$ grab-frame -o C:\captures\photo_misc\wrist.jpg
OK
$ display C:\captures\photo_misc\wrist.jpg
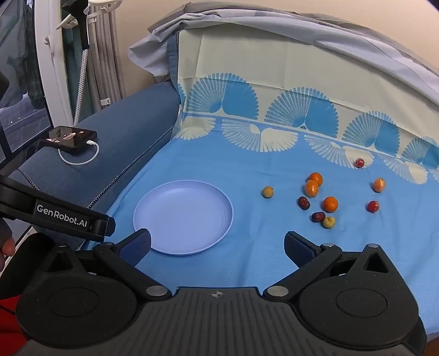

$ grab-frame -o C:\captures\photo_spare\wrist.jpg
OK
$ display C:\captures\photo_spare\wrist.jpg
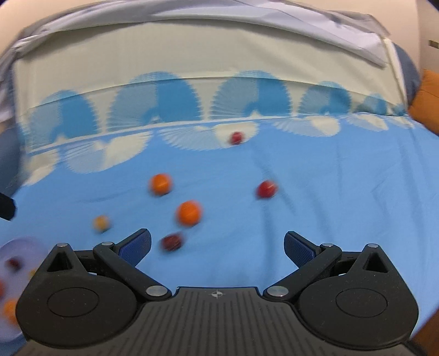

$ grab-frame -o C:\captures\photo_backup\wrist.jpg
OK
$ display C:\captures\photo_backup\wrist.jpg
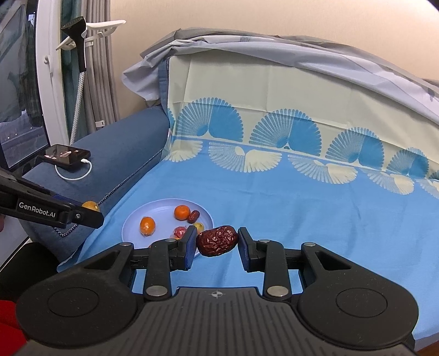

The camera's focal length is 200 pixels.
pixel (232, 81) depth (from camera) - 27.4 in
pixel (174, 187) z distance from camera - 23.4 in
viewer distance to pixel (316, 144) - 27.8 in
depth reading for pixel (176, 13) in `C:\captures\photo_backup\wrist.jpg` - 28.7 in
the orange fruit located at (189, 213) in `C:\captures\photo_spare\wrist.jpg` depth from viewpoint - 11.3 in
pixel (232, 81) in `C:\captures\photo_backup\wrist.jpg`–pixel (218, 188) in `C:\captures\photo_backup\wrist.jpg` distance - 16.2 in
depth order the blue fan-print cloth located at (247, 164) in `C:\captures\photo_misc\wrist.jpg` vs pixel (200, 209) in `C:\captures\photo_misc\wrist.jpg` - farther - The blue fan-print cloth located at (247, 164) in `C:\captures\photo_misc\wrist.jpg`
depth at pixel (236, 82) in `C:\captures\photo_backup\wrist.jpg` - 27.4 in
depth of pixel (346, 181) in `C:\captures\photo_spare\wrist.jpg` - 13.9 in
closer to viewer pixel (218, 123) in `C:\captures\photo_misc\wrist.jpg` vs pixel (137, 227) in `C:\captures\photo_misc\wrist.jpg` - Pixel (137, 227) in `C:\captures\photo_misc\wrist.jpg`
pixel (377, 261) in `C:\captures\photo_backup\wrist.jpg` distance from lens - 12.8 in
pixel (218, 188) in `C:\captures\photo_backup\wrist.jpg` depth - 23.2 in
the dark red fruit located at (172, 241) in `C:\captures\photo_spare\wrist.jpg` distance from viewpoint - 10.0 in
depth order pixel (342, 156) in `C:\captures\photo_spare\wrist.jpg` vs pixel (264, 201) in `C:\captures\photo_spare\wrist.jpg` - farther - Pixel (342, 156) in `C:\captures\photo_spare\wrist.jpg`
